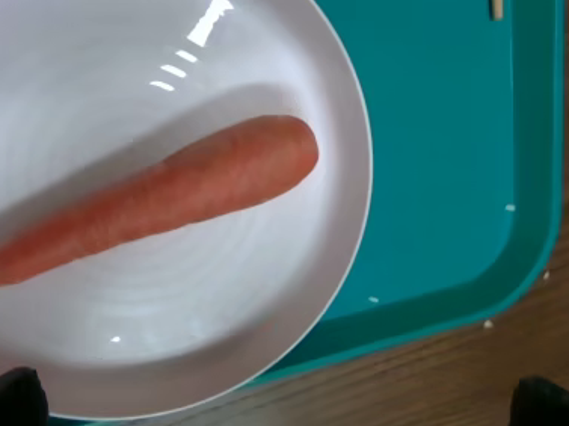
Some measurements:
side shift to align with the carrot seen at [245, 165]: Left by 0.012m.
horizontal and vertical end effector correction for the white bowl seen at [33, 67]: Left by 0.087m; up by 0.045m.
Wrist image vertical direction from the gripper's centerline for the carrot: Up.
